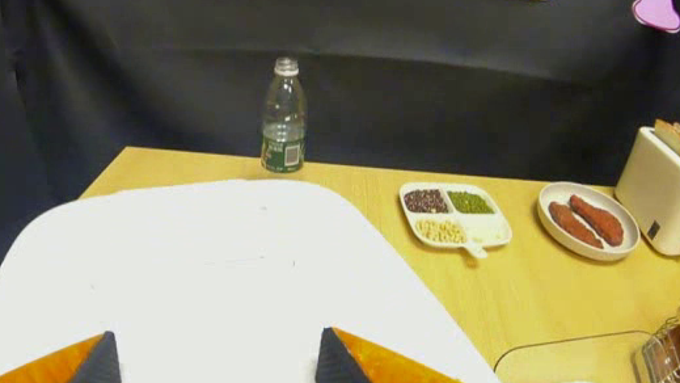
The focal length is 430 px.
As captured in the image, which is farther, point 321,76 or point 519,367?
point 321,76

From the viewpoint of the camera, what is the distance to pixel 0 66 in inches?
21.50

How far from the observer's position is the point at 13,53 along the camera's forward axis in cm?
56.7

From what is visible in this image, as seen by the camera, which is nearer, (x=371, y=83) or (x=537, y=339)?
(x=537, y=339)

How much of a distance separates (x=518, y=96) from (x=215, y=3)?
59.6 centimetres

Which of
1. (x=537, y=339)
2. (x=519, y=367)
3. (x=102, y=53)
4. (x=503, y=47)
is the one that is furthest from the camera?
(x=503, y=47)

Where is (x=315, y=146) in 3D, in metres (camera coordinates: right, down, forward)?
(-0.046, -0.096, 0.783)

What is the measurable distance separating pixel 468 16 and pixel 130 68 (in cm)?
62.7

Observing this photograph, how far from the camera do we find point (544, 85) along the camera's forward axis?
0.742 m

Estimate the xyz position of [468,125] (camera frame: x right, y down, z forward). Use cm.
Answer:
(25.6, -14.0, 78.2)

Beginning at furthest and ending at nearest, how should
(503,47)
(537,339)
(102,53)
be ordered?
(503,47), (102,53), (537,339)

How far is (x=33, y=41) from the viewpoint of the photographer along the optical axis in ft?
1.931

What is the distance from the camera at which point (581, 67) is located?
719 millimetres

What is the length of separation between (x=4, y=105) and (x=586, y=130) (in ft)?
3.937

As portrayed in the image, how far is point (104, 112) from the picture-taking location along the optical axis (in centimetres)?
70.3

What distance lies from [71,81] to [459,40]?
2.427ft

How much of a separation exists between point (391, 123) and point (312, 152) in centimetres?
16.2

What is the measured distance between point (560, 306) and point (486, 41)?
0.522m

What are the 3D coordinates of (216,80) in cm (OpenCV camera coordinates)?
(-21.2, -22.3, 68.9)

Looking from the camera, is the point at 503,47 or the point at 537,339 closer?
the point at 537,339

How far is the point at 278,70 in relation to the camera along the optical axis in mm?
499

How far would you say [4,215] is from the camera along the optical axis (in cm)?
64.5

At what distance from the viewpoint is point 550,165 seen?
2.764 ft
